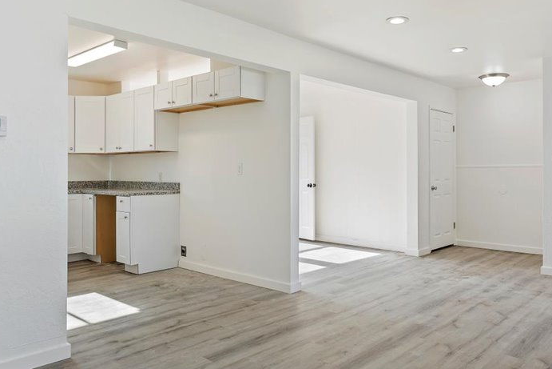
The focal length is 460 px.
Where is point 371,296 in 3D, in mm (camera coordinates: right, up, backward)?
(921, -1064, -4334)

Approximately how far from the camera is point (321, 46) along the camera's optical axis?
15.7ft

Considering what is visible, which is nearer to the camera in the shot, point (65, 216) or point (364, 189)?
point (65, 216)

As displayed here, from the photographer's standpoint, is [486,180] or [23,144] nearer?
[23,144]

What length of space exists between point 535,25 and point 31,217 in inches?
166

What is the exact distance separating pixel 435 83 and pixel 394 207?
6.44 feet

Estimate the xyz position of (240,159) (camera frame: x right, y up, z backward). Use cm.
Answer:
(-36, 27, -506)

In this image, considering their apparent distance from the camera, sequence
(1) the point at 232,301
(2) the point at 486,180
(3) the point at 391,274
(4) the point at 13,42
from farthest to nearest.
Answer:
(2) the point at 486,180 > (3) the point at 391,274 > (1) the point at 232,301 > (4) the point at 13,42

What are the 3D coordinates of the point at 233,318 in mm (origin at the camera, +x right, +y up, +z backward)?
(-321, -1077, -3795)

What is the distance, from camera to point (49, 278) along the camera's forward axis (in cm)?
303

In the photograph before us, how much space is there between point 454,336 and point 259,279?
2.20m

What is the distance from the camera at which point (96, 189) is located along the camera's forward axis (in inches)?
275

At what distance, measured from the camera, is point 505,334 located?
126 inches

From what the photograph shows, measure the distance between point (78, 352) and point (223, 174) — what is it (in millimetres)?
2510

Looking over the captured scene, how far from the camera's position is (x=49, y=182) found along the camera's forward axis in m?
3.02

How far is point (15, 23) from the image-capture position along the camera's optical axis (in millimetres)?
2877

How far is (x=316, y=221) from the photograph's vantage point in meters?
7.87

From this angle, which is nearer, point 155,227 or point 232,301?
point 232,301

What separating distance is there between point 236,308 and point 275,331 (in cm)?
71

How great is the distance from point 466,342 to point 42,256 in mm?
2812

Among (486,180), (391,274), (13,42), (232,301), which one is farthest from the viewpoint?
(486,180)

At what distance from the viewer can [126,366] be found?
9.71 feet

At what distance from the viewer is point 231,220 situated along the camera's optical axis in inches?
204
